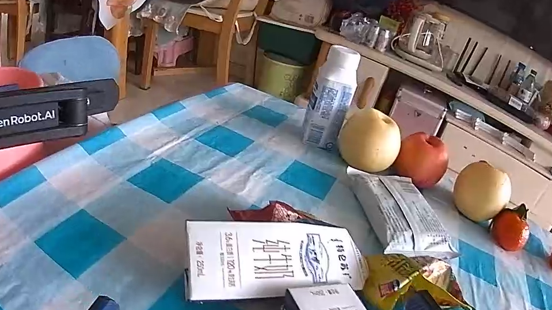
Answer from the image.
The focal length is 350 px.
To move the yellow crinkled snack wrapper away from the middle of the image, do I slide it right or left?
right

From the camera's spot, on which side of the yellow crinkled snack wrapper should I tell someone to look for the white bottle at <328, 99>, right or left?
left

If the white bottle at <328, 99> were perfectly sharp in this shot, would any blur on the yellow crinkled snack wrapper come from it being in front of the focus or behind the focus?
in front of the focus

Treating the picture as a map oriented with north at the top, which is further south: the yellow crinkled snack wrapper or the white plastic packet at <400, 214>?
the yellow crinkled snack wrapper

If I push the white plastic packet at <400, 214> from its right side, will it move away from the centre or toward the centre of the photo?
toward the centre

Which of the yellow crinkled snack wrapper or the white bottle at <328, 99> survives longer if the picture is cropped downward from its top?
the yellow crinkled snack wrapper

